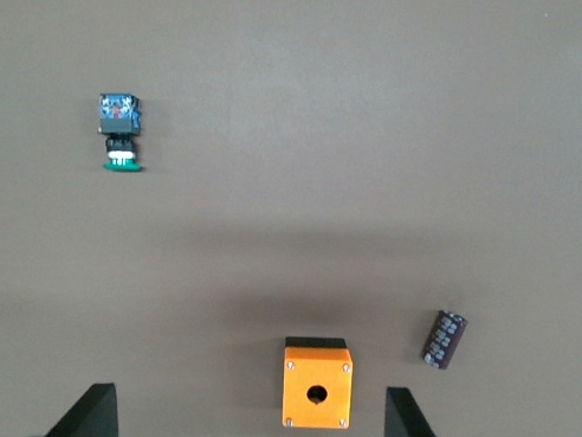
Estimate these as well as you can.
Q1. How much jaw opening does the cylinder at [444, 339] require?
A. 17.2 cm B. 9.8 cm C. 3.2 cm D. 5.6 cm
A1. C

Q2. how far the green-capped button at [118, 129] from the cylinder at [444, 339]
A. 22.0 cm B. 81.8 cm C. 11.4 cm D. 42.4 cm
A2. D

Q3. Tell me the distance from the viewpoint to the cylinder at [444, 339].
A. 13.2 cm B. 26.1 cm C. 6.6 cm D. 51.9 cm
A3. D

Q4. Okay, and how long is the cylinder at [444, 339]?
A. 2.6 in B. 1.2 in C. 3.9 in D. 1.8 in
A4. A

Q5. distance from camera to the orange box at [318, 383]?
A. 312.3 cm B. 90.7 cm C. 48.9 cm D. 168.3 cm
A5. C

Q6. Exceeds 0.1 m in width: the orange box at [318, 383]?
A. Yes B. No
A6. B

